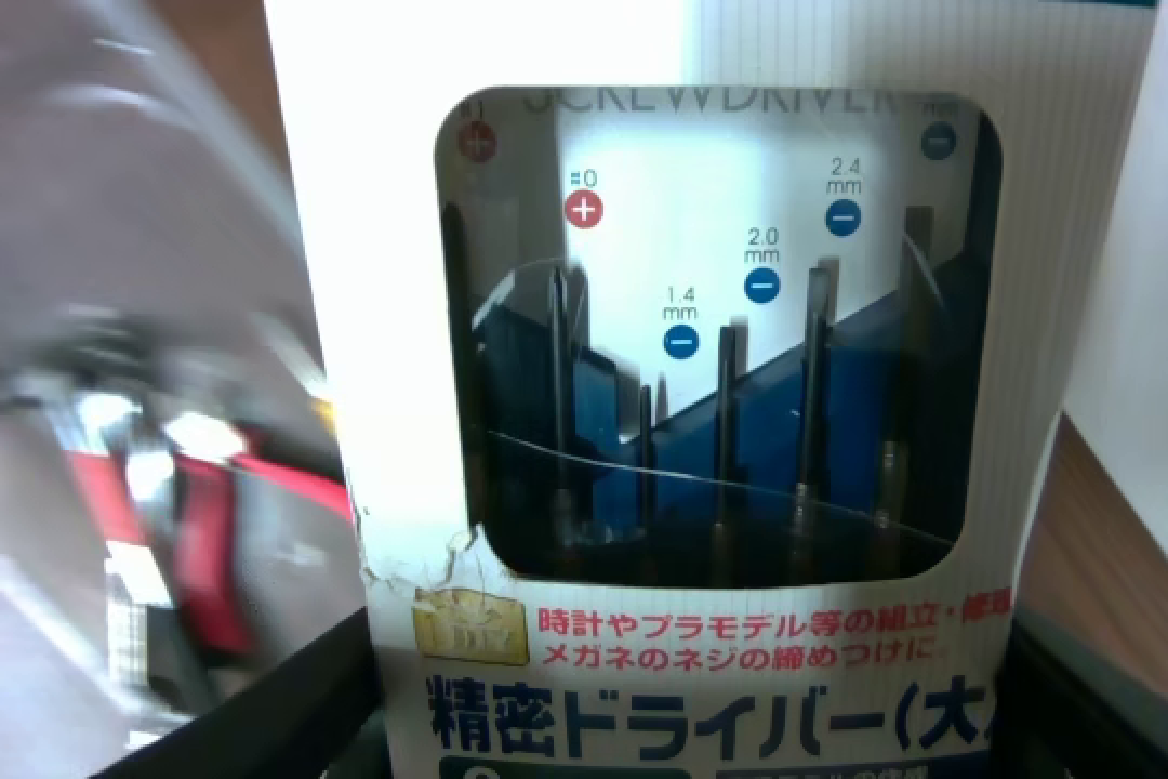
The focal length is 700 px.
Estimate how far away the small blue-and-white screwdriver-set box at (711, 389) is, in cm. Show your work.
True size: about 6.9 cm
Edge pixels: (334, 389), (1063, 389)
Size in pixels = 1063 - 334 = 729 px
Depth = focal length * true size / size in pixels = 700 * 6.9 / 729 = 6.6 cm
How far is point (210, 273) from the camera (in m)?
0.285
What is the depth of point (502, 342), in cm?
7.0
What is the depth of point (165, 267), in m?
0.281
